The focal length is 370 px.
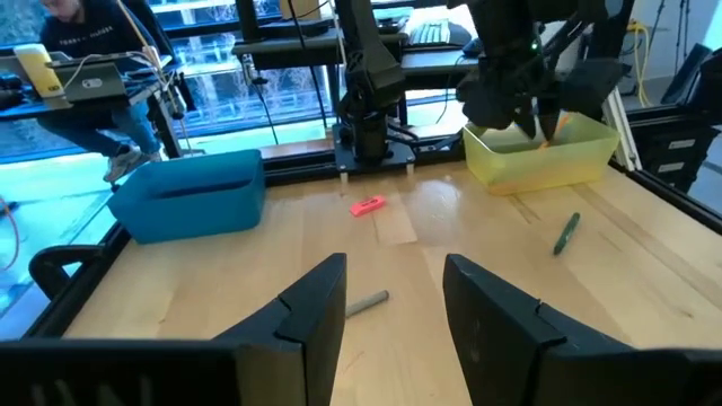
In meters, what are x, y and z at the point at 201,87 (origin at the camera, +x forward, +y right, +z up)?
(3.095, -1.391, 1.018)

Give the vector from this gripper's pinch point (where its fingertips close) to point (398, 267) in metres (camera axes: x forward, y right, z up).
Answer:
(0.296, 0.028, -0.049)

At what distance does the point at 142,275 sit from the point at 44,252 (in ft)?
0.39

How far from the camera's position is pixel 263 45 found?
93.1 centimetres

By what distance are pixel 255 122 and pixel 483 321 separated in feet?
11.00

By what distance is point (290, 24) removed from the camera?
3.195 ft

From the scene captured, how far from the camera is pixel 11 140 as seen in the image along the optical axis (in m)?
2.90

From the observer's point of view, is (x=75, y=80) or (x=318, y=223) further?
(x=75, y=80)

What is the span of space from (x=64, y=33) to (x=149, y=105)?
16.56 inches

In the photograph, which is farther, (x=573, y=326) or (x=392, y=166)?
(x=392, y=166)

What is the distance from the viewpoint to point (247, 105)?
3.21 metres

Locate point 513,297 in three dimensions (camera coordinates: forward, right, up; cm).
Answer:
(7.5, 3.1, -1.9)

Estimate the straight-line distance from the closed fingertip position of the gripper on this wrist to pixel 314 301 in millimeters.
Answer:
42

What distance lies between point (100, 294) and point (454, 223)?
424 mm

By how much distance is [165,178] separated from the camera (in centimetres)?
55.8

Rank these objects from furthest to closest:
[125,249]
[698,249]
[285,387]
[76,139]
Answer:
[76,139] > [125,249] > [698,249] > [285,387]

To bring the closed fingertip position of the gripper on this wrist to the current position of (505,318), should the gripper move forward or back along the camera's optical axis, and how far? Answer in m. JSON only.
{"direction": "back", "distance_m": 0.042}

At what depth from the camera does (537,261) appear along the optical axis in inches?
15.54

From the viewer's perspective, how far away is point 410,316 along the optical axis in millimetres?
348

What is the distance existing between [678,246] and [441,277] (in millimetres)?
263

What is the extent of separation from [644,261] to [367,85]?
1.287 feet

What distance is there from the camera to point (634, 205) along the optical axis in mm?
462

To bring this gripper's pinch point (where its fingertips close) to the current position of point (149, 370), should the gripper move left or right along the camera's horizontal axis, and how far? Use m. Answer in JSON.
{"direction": "left", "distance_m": 0.031}

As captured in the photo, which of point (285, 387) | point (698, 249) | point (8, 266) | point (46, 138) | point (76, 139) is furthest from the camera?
point (46, 138)

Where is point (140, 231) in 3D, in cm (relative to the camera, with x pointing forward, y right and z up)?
(47.4, -29.3, -3.3)

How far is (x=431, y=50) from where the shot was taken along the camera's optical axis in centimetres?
102.2
